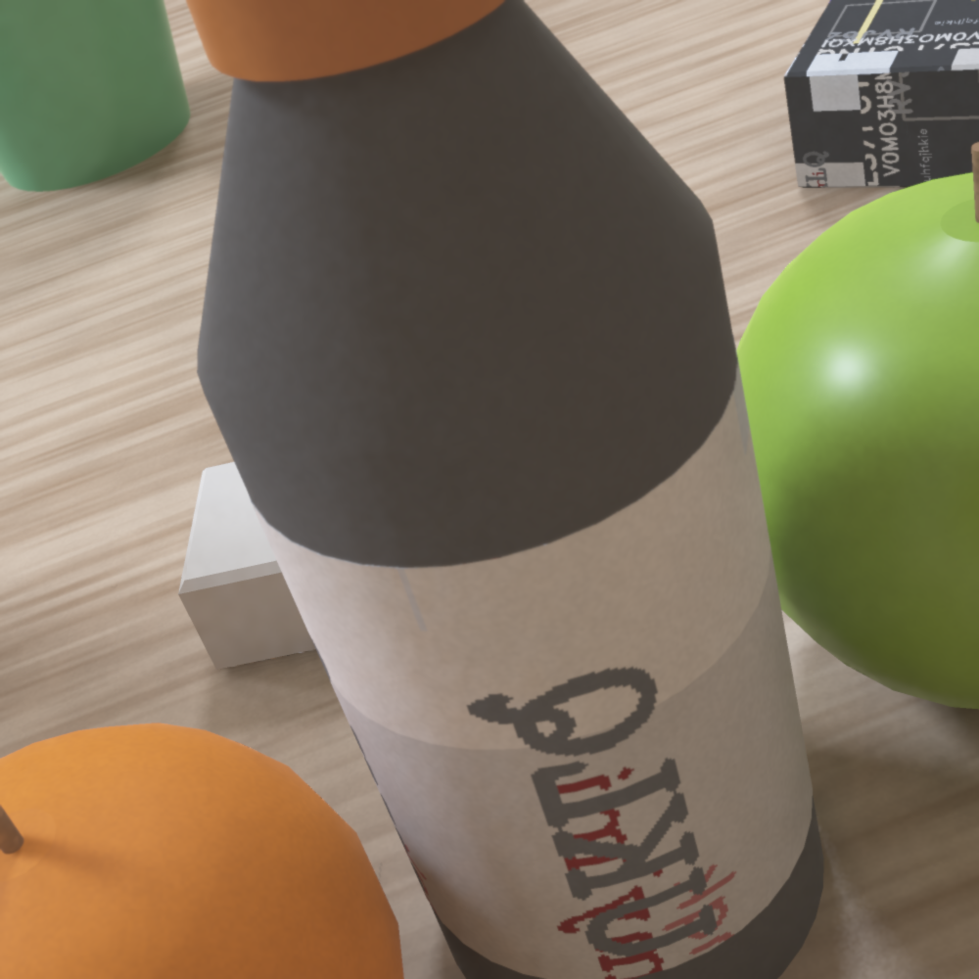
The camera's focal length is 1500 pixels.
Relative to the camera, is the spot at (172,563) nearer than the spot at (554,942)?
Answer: No
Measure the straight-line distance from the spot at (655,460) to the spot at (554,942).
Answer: 6.8 cm
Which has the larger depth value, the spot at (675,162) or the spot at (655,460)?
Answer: The spot at (675,162)
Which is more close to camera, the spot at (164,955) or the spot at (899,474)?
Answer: The spot at (164,955)
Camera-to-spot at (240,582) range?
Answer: 25.3 cm
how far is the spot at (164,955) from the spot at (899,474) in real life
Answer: 10.0 cm
